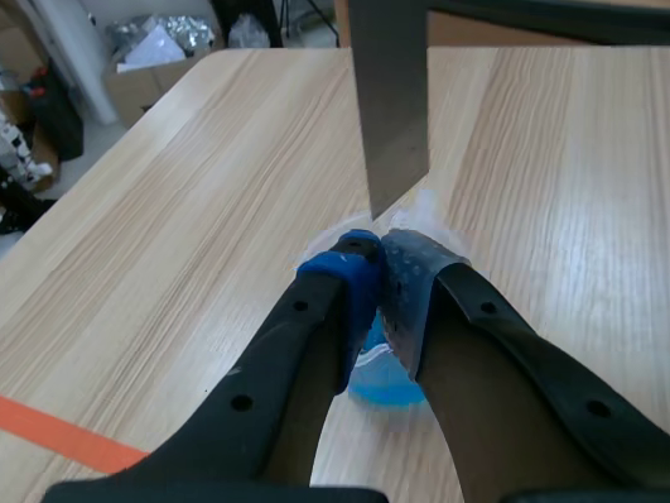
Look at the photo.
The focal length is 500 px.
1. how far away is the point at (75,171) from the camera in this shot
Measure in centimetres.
210.6
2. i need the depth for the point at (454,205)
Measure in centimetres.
40.8
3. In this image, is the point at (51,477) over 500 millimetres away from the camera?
no
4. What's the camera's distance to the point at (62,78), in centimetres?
224.4
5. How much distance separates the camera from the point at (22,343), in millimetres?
387
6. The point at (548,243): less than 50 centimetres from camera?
yes
